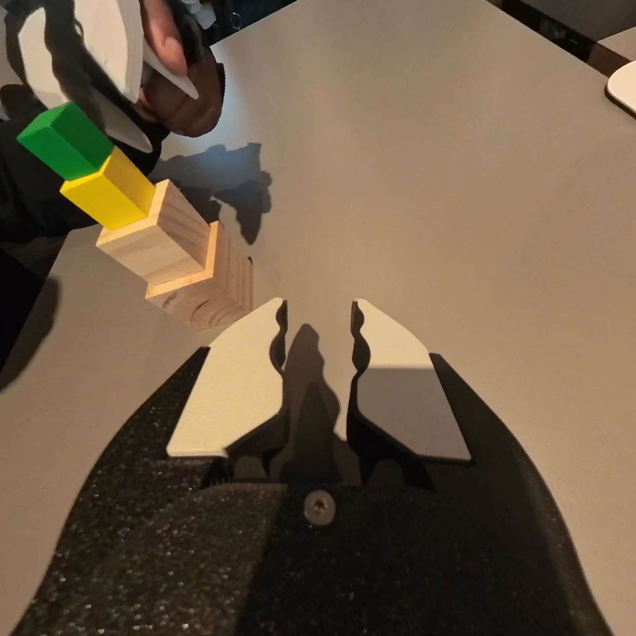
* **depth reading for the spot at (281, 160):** 11.5 inches.
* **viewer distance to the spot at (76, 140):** 4.5 inches.
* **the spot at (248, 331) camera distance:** 3.9 inches.
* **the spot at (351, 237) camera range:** 8.4 inches.
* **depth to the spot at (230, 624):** 1.4 inches.
